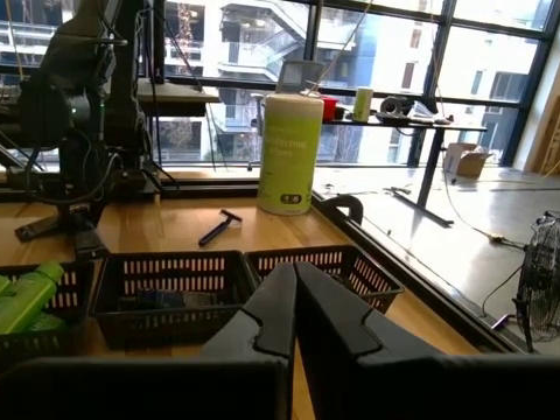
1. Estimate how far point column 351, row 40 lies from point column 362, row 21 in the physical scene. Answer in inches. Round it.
Approx. 8in.
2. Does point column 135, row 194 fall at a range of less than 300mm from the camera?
No.
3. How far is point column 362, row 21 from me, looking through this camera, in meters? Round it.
Approx. 3.62m.
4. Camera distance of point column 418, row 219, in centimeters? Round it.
Approx. 317cm.
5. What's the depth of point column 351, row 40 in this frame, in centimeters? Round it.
Approx. 364cm.
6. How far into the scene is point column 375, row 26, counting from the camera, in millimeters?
Approx. 3744mm.
